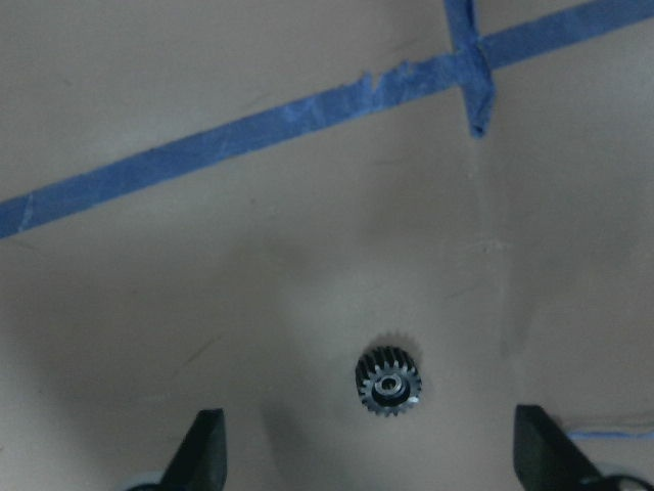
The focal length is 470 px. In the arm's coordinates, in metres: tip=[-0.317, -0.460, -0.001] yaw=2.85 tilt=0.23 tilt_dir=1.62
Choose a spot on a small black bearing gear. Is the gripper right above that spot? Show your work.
Small black bearing gear: at (389, 384)
Going straight down, the gripper lands at: (364, 409)
Offset right in the image ~ 0.009 m
Offset up in the image ~ 0.009 m
Image right, in the arm's axes = (cos(yaw), sin(yaw)) = (cos(2.85), sin(2.85)) = (-0.958, 0.287)
Image up, in the arm's axes = (-sin(yaw), cos(yaw)) = (-0.287, -0.958)
Move = offset right * image right + offset up * image up = 0.009 * (-0.958, 0.287) + 0.009 * (-0.287, -0.958) = (-0.011, -0.006) m
Goal = tip + move = (-0.317, -0.460) + (-0.011, -0.006) = (-0.328, -0.466) m
Length of the move = sqrt((-0.011)**2 + (-0.006)**2) = 0.013 m
Lined up (within 0.02 m)? 0.013 < 0.02, so yes
